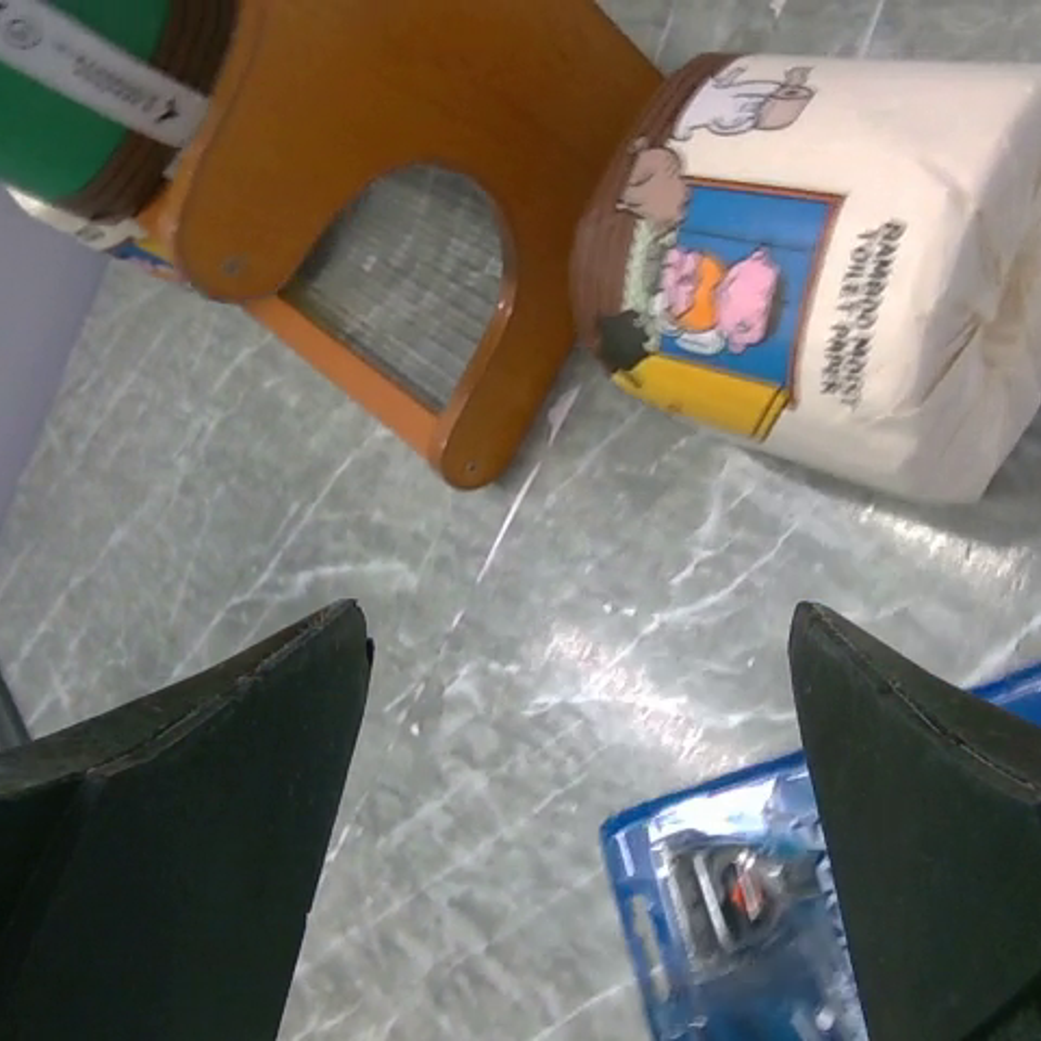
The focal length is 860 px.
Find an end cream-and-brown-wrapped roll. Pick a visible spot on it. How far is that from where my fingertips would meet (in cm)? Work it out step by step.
Where the fingertips would meet: at (575, 622), depth ≈ 14.9 cm
End cream-and-brown-wrapped roll: at (833, 250), depth ≈ 19.9 cm
Forward = object depth - fingertip depth = 19.9 - 14.9 = 5.0 cm
Right of the fingertips ≈ 5.9 cm
Down from the fingertips ≈ -8.0 cm
Distance = √(forward² + right² + down²) = √(5.0² + 5.9² + (-8.0)²) = 11.1 cm
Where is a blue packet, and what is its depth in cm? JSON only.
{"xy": [716, 866], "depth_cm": 29.2}
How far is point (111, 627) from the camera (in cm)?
58.4
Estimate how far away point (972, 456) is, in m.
0.233
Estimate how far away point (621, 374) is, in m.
0.255
